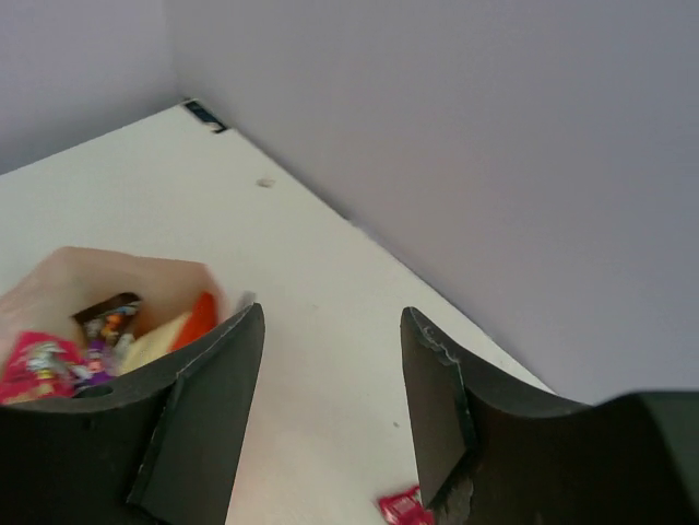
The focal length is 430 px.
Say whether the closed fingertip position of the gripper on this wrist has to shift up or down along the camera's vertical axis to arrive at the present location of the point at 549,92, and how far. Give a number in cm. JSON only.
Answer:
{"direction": "up", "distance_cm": 20.3}

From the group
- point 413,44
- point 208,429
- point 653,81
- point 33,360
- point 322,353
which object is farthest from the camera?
point 322,353

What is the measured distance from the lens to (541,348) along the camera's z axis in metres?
0.641

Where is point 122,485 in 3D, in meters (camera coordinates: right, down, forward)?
(-0.033, 0.032, 0.062)

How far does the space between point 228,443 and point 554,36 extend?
476 mm

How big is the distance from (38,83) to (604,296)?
2.941 ft

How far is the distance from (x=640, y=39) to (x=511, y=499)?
463mm

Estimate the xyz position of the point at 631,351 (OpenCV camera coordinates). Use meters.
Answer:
(0.361, 0.106, 0.541)

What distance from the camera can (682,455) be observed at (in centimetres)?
3.1

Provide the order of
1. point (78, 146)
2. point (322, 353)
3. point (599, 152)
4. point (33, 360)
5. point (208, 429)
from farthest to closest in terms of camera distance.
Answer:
1. point (78, 146)
2. point (322, 353)
3. point (599, 152)
4. point (33, 360)
5. point (208, 429)

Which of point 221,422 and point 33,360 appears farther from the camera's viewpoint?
point 33,360

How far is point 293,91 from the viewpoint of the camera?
2.301 ft

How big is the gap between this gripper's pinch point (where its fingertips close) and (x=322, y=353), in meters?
0.484

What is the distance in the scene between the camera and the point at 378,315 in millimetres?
676

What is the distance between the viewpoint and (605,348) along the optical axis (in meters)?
0.564

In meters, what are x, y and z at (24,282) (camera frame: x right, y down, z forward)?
(-0.254, 0.011, 0.330)

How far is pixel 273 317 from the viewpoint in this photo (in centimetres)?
63.6

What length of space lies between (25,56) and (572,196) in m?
0.805

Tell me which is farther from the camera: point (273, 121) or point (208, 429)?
point (273, 121)

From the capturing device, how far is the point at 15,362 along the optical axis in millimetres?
326

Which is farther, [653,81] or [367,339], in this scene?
[367,339]

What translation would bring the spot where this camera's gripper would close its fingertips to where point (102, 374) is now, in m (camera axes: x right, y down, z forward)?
(-0.195, 0.069, 0.195)

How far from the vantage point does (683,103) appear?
1.250 feet

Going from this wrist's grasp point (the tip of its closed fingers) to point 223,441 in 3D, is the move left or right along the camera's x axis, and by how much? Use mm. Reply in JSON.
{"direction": "left", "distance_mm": 25}

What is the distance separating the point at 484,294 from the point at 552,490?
2.112 feet

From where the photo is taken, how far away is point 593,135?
1.451 ft

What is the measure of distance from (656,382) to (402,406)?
327mm
